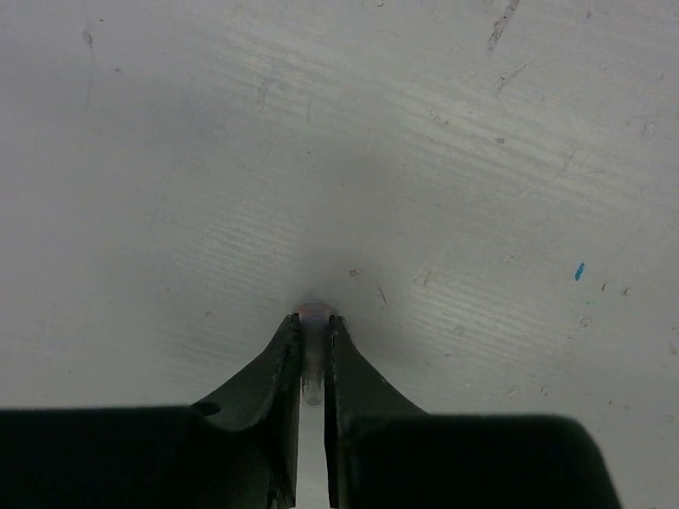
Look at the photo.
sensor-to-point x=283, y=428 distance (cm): 8
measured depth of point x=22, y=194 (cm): 14
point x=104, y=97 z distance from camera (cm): 13
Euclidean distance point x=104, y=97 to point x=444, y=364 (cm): 15
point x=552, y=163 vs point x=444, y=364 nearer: point x=552, y=163
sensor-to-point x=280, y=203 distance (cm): 14
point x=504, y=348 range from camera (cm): 15
